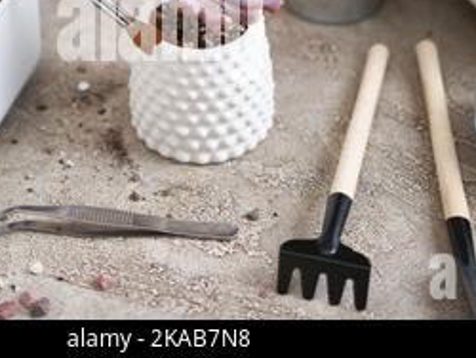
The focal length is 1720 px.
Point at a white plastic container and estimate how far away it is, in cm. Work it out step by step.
Pixel: (204, 98)
Endpoints: (132, 120), (271, 79)
Apparent span = √((271 − 132)² + (120 − 79)²) = 145 px
Real span ≈ 7.8 cm
Depth = focal length × real span ÷ apparent span = 1720 × 7.8 ÷ 145 = 92.5 cm
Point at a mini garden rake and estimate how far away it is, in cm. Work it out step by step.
Pixel: (339, 208)
Endpoints: (311, 298), (379, 46)
Apparent span = √((379 − 311)² + (298 − 46)²) = 261 px
Real span ≈ 13.1 cm
Depth = focal length × real span ÷ apparent span = 1720 × 13.1 ÷ 261 = 86.3 cm
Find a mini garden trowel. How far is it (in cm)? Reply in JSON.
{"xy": [454, 191], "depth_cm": 90.4}
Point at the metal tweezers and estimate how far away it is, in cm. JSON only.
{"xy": [103, 223], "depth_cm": 89.3}
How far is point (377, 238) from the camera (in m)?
0.894
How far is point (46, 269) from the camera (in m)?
0.879
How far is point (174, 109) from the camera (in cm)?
92.1
